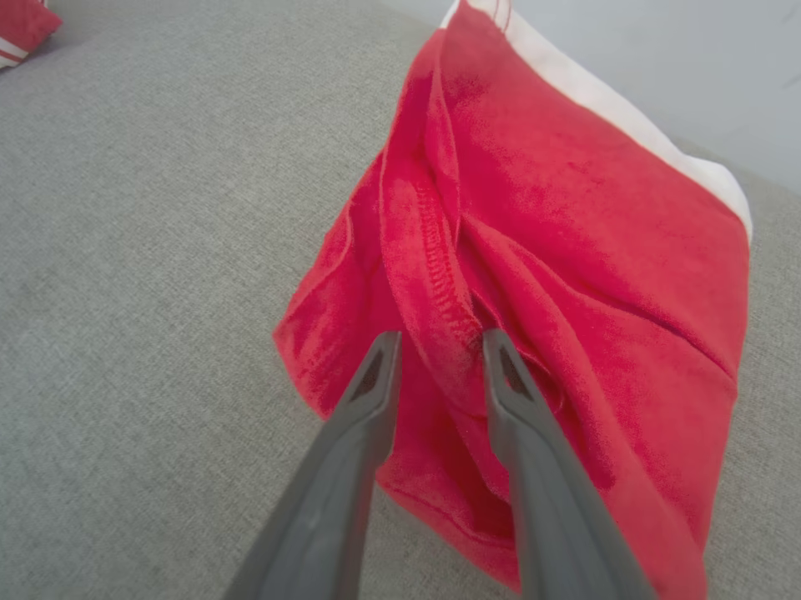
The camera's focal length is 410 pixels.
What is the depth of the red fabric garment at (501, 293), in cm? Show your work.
Physical size ≈ 15.6 cm
Endpoints: (358, 186), (722, 458)
Size in the image = √((722 - 358)² + (458 - 186)²) = 454 px
Depth = focal length · physical size / size in the image = 410 · 15.6 / 454 = 14.1 cm
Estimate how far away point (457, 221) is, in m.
0.13
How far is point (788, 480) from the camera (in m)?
0.15
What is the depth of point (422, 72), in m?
0.14
